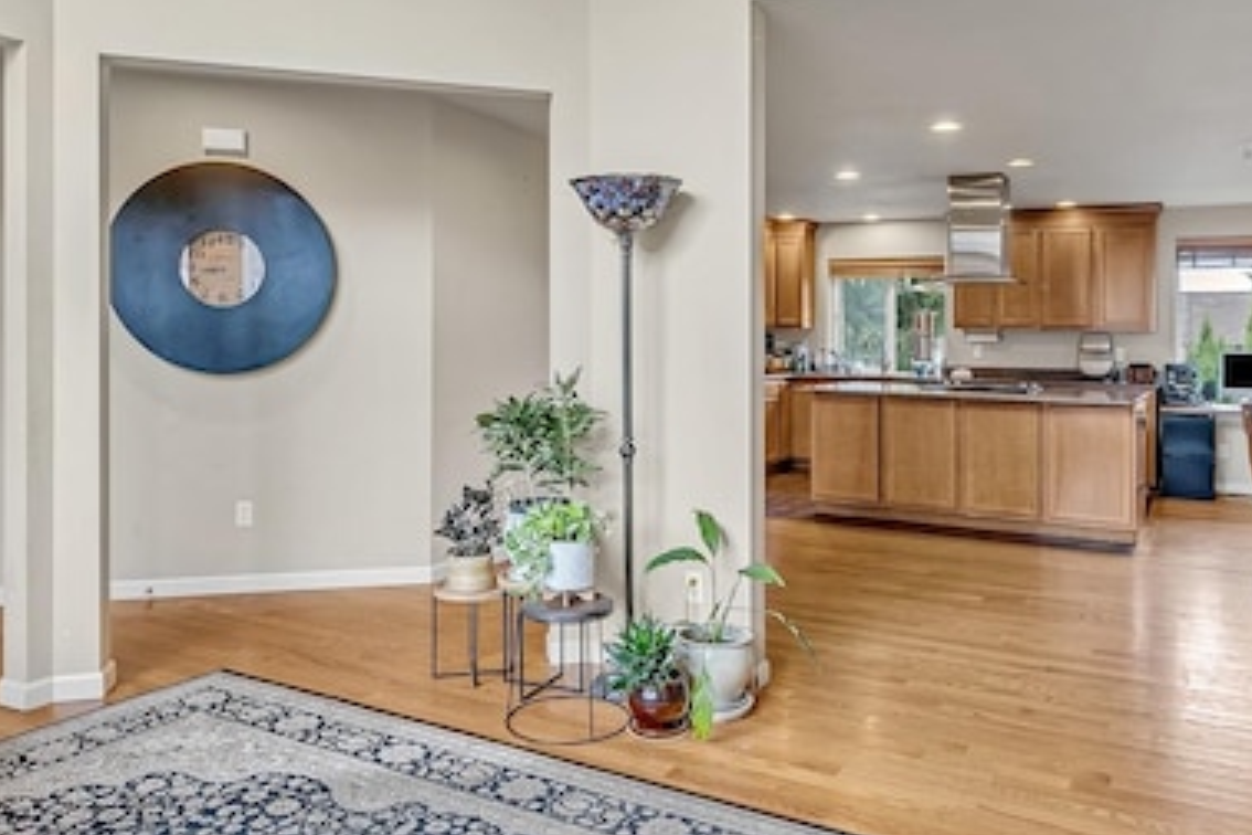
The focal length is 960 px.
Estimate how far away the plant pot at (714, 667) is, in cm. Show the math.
Endpoints: (726, 626), (725, 722)
Actual size ~ 30.8 cm
Size in the image = sqrt((726 - 725)**2 + (722 - 626)**2) = 96 px
Distance from the camera = focal length * actual size / size in the image = 960 * 30.8 / 96 = 308.0 cm
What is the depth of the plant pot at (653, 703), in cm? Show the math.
Endpoints: (624, 705), (690, 705)
Actual size ~ 20.6 cm
Size in the image = 690 - 624 = 66 px
Distance from the camera = focal length * actual size / size in the image = 960 * 20.6 / 66 = 299.6 cm
